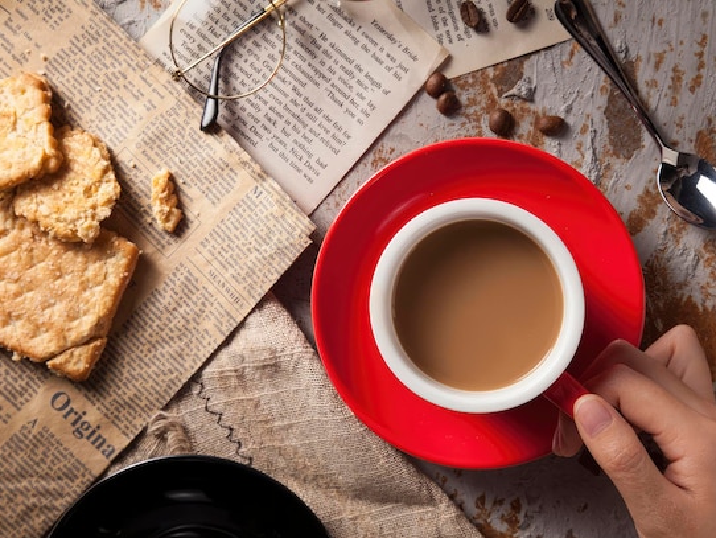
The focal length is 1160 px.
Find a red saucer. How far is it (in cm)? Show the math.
Pixel: (404, 204)
Endpoints: (357, 415), (573, 169)
Span in pixels = √((573 - 357)² + (415 - 169)²) = 327 px
Actual span ≈ 14.8 cm
Distance = focal length × actual span / span in pixels = 1160 × 14.8 / 327 = 52.5 cm
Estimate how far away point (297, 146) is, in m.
0.566
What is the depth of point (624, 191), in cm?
56.3
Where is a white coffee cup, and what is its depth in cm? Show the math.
Pixel: (535, 376)
Endpoints: (398, 233), (575, 399)
Span in pixels = √((575 - 398)² + (399 - 233)²) = 243 px
Actual span ≈ 10.3 cm
Distance = focal length × actual span / span in pixels = 1160 × 10.3 / 243 = 49.2 cm
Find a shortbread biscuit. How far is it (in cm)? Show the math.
Pixel: (71, 189)
Endpoints: (48, 231), (101, 140)
Span in pixels = √((101 - 48)² + (231 - 140)²) = 105 px
Actual span ≈ 5.0 cm
Distance = focal length × actual span / span in pixels = 1160 × 5.0 / 105 = 55.2 cm
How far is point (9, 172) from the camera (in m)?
0.541
